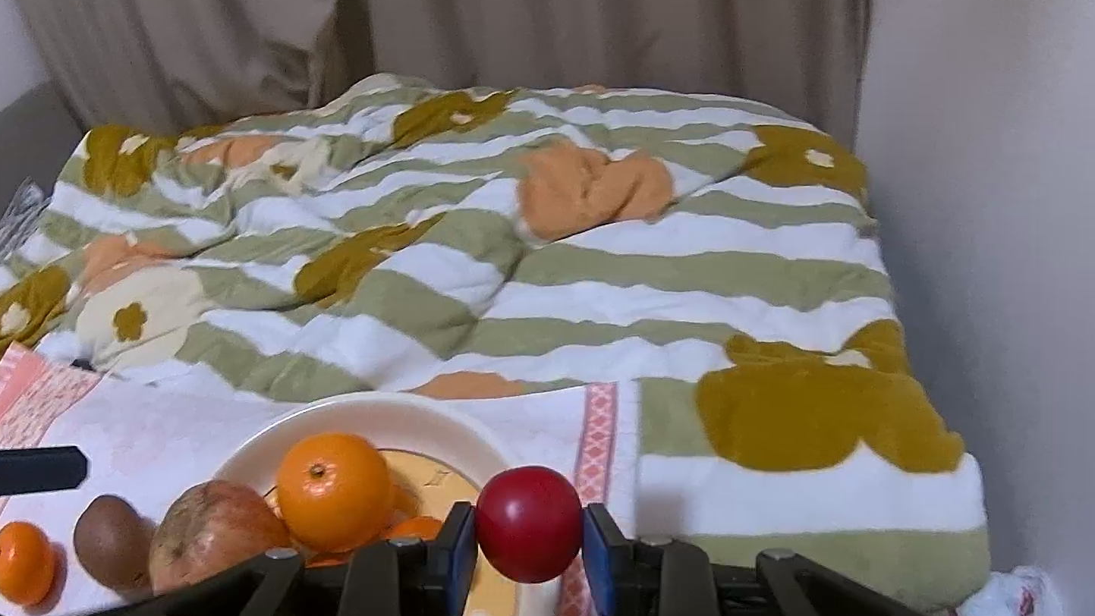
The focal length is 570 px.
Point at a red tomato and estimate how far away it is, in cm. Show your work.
Pixel: (528, 513)
Edges: (528, 466), (528, 583)
Size in the image = 583 - 466 = 117 px
Physical size ≈ 3.0 cm
Distance = focal length · physical size / size in the image = 570 · 3.0 / 117 = 14.6 cm
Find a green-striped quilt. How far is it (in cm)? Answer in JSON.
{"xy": [689, 273], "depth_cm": 65.1}
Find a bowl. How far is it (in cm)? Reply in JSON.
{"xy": [440, 454], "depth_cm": 29.1}
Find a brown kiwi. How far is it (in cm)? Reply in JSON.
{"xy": [111, 540], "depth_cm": 25.0}
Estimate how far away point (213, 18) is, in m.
1.002
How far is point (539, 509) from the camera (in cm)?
13.5
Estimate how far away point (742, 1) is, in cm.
95.5
